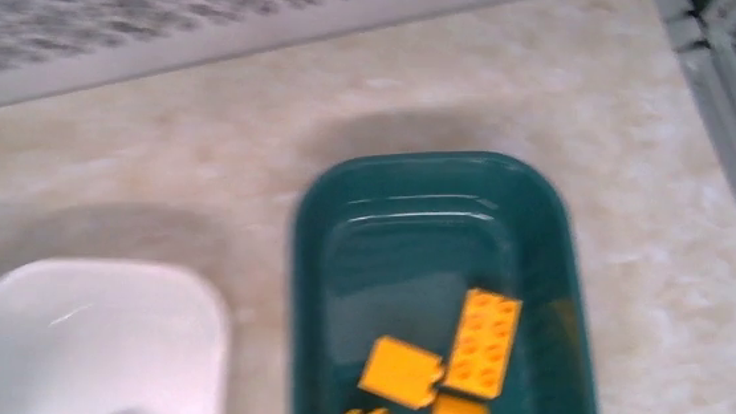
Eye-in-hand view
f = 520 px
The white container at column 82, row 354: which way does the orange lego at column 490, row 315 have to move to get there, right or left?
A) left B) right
A)
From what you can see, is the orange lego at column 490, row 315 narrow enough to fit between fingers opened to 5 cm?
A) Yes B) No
A)
